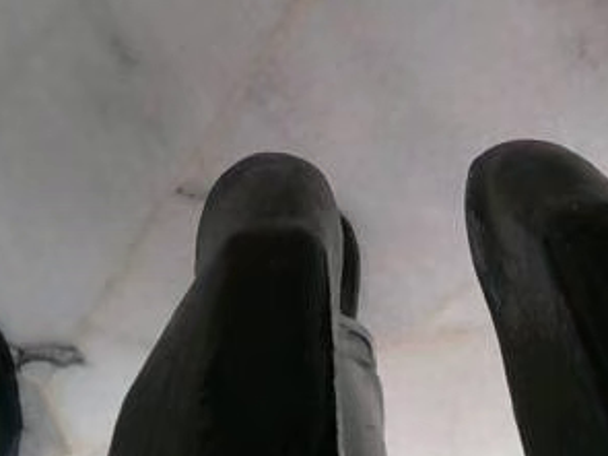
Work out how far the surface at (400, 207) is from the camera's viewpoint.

65.2 cm

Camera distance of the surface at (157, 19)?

65.1 cm

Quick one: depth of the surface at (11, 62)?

66.2 cm

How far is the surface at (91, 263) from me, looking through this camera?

67.0 cm

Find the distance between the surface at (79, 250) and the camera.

67.0 cm

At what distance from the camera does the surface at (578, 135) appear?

64.1 cm

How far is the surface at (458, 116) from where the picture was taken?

64.4 cm

